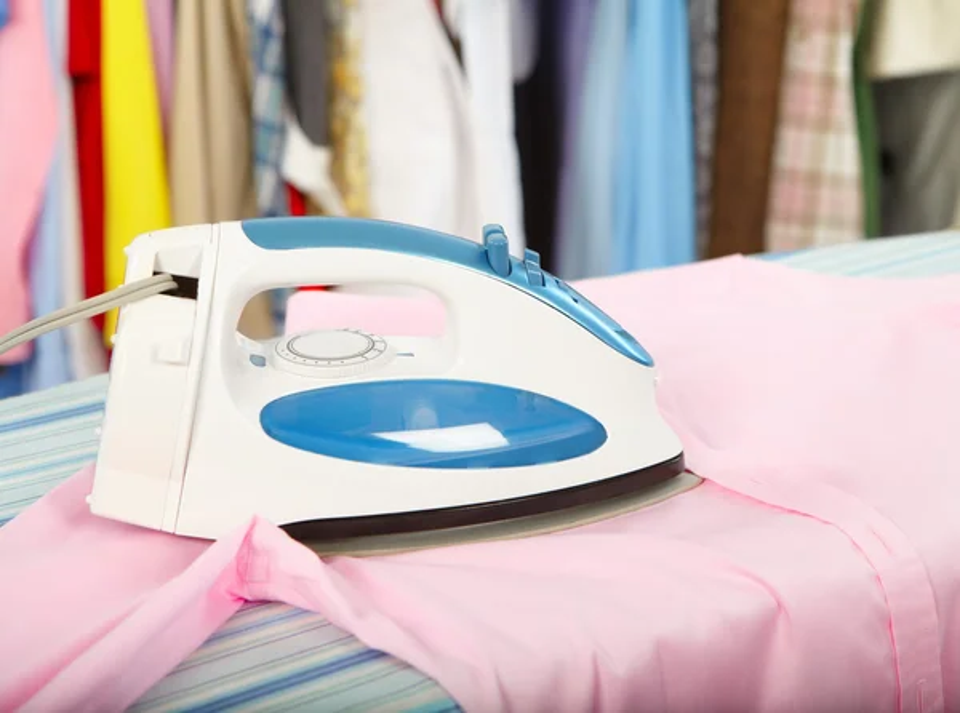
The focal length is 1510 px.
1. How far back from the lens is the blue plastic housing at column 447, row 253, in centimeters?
The depth is 65.7 centimeters.
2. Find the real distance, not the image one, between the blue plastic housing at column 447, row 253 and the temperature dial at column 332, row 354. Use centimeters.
Looks like 7.0 centimeters.
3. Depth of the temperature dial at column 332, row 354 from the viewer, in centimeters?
It's roughly 67.4 centimeters from the lens.
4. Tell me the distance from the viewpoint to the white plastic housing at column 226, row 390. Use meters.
Roughly 0.632 meters.
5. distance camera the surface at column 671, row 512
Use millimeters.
Estimated at 657 millimeters.
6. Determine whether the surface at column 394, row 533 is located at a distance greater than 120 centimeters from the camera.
No.
